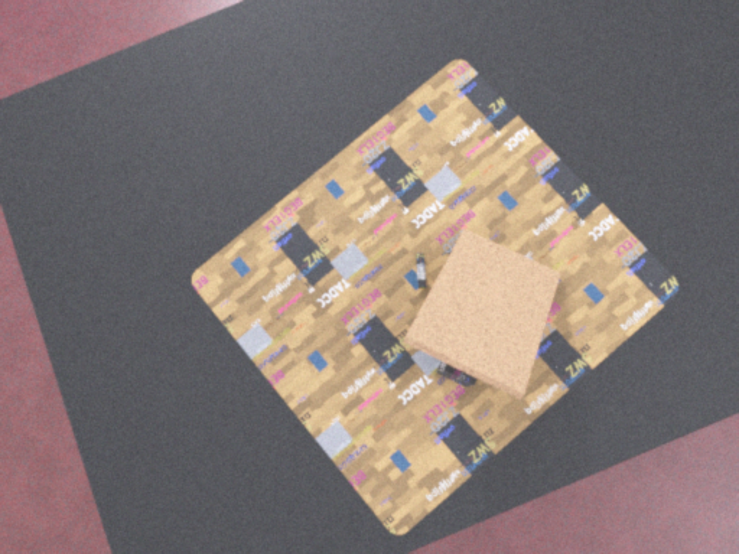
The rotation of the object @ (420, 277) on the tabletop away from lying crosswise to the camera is 86°.
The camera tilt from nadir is 11°.
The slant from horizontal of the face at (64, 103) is 0°.
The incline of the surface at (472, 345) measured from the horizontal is 41°.
